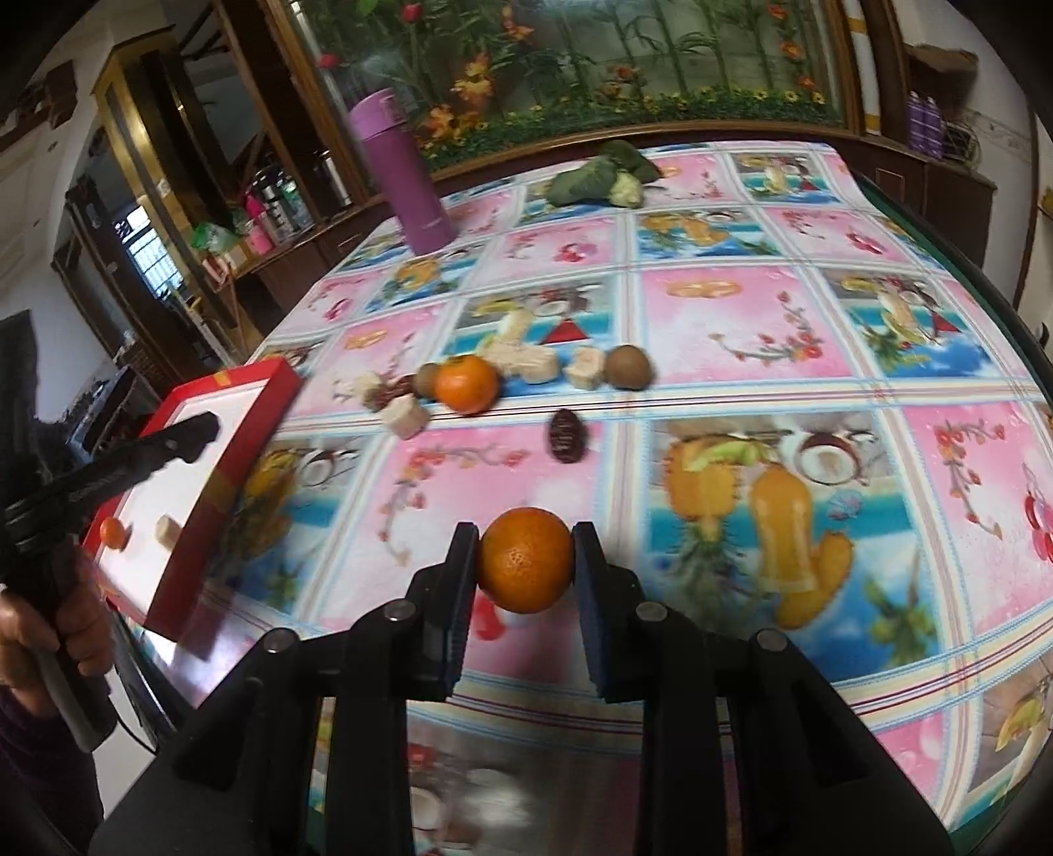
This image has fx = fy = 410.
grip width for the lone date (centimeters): 2.0
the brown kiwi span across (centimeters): 2.8
